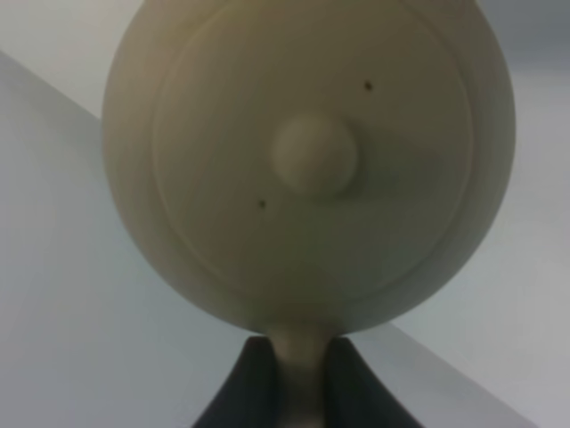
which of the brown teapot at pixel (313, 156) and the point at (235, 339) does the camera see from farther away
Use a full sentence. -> Between the brown teapot at pixel (313, 156) and the point at (235, 339), the object deeper in the scene is the point at (235, 339).
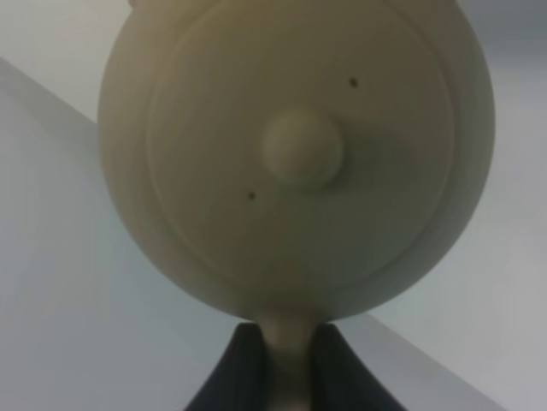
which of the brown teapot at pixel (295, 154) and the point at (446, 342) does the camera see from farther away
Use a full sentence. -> Between the brown teapot at pixel (295, 154) and the point at (446, 342), the object deeper in the scene is the point at (446, 342).
